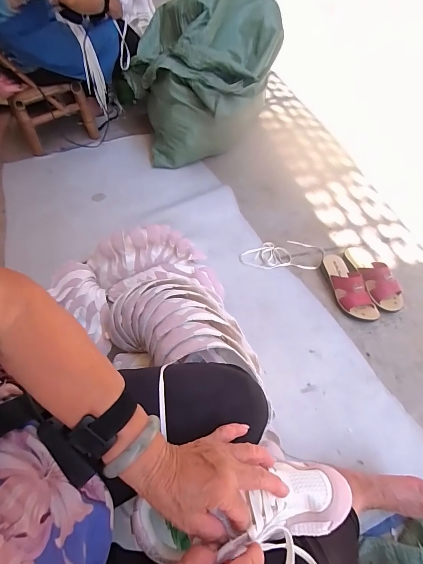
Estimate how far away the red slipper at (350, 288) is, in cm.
90.3
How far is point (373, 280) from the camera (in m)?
0.884
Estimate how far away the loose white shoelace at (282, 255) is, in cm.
100.3
